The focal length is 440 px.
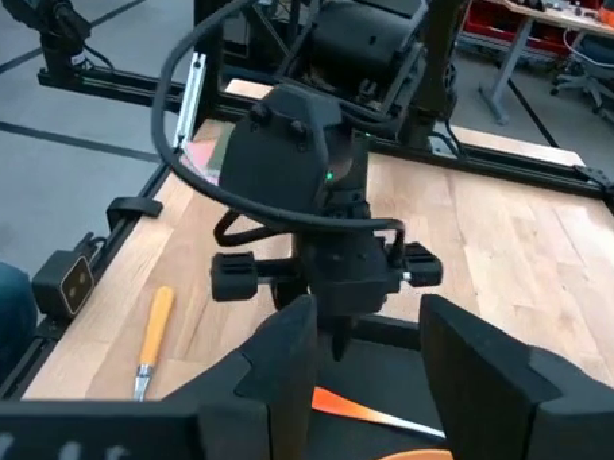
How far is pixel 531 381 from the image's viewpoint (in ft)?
0.202

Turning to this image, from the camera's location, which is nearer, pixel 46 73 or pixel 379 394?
pixel 379 394

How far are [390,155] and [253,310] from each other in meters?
0.412

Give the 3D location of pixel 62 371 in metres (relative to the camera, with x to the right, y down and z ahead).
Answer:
(-0.204, 0.119, 0.370)

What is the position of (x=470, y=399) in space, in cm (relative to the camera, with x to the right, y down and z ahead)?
(2.9, 3.0, 7.5)

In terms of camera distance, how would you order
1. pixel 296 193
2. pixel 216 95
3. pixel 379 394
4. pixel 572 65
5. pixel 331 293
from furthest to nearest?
pixel 572 65 > pixel 216 95 > pixel 379 394 > pixel 331 293 > pixel 296 193

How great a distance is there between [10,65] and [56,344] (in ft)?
10.019

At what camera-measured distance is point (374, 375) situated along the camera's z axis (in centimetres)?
40.9

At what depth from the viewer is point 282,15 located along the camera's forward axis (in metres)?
2.840

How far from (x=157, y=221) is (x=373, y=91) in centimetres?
34.8

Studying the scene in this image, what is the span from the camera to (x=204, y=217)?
1.799 ft

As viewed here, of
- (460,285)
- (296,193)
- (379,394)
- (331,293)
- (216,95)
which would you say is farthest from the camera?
(216,95)

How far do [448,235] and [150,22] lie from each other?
12.433ft

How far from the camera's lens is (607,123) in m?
3.384

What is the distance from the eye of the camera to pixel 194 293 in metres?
0.455

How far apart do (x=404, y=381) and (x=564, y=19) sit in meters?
3.169

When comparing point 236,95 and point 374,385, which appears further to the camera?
point 236,95

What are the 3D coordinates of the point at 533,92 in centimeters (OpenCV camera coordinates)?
(195.3, -118.5, 366.7)

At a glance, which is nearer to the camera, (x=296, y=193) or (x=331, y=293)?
(x=296, y=193)

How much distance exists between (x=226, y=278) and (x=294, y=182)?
0.111 meters

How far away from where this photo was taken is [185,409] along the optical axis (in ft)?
0.115

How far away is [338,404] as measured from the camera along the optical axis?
37.9 centimetres

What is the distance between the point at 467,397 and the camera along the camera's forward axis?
7.6 cm
